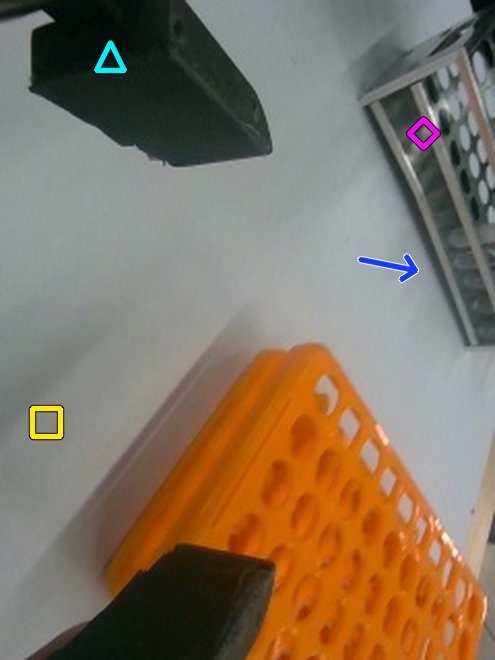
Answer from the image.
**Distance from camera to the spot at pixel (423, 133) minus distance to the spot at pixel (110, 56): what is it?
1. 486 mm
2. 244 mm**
2.

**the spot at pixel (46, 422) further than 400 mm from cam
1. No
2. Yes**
1.

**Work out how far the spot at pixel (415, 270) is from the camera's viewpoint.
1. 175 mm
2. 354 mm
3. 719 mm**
2.

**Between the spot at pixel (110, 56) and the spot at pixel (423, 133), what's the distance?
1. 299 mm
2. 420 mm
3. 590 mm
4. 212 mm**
1.

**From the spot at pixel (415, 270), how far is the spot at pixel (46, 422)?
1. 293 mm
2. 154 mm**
1.

